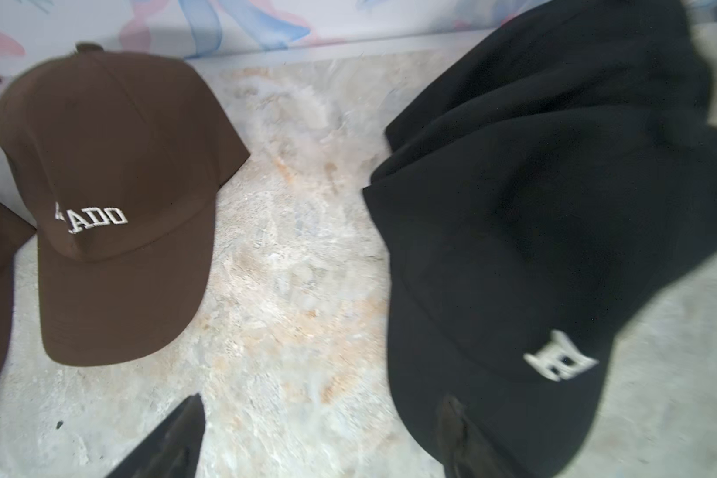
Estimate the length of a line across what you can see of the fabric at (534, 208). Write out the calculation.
Actual span ≈ 19.3 cm
Opposite edges: (401, 113), (654, 294)
Span in pixels = √((654 - 401)² + (294 - 113)²) = 311 px
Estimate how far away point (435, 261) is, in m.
0.209
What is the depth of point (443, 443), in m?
0.091
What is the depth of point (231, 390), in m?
0.250
